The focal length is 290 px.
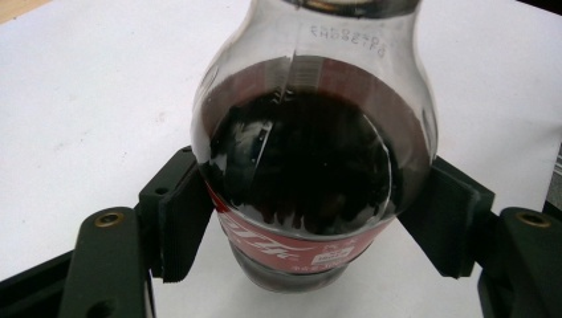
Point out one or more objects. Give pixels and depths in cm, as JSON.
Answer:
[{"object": "small cola bottle", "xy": [312, 164], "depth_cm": 6.8}]

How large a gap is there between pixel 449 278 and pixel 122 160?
0.24 m

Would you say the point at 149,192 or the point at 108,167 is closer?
the point at 149,192

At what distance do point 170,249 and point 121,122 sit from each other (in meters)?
0.19

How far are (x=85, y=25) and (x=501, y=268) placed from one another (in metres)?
0.37

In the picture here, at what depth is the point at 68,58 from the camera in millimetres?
264

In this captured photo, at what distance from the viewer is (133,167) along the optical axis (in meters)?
0.21

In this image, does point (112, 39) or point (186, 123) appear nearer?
point (186, 123)

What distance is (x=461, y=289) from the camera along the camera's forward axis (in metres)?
0.18

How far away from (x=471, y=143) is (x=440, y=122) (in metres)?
0.03

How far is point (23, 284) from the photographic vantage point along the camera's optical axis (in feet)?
0.20

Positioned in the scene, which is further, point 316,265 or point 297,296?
point 297,296

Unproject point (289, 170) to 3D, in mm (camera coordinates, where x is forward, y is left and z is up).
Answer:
(68, -2, -3)

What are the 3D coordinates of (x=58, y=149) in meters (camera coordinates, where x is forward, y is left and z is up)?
(0.215, 0.167, 0.007)

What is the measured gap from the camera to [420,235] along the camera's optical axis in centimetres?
9.4

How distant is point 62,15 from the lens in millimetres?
297

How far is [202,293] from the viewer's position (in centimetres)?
16.9

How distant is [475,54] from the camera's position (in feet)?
0.96
